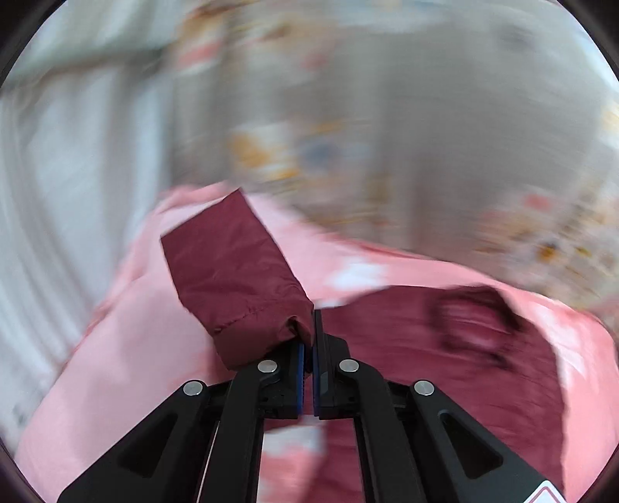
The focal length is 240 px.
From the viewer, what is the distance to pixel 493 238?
40.0 cm

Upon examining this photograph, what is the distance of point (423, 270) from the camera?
19.23 inches

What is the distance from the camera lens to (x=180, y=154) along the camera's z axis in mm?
415

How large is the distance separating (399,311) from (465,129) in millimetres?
328

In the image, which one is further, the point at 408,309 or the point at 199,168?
the point at 199,168

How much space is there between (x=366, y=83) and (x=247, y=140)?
26.1 centimetres

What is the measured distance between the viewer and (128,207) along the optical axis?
14.02 inches

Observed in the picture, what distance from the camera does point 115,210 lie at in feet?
1.06

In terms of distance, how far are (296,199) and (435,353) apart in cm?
42.2

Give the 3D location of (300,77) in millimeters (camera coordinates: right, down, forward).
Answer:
(-16, -310, 320)

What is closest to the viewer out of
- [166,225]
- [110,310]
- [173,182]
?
[110,310]

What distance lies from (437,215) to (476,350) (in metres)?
0.27

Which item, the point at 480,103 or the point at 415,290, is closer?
the point at 480,103

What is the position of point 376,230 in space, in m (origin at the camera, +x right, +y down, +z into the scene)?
(0.144, -0.064, 0.508)

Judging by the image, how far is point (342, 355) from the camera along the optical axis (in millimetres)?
86

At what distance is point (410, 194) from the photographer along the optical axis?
1.347 feet

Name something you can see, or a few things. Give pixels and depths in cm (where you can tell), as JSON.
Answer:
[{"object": "pink blanket", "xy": [128, 348], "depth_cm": 26.9}, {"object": "sleeve", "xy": [236, 279]}]

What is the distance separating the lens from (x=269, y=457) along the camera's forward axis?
0.21 m
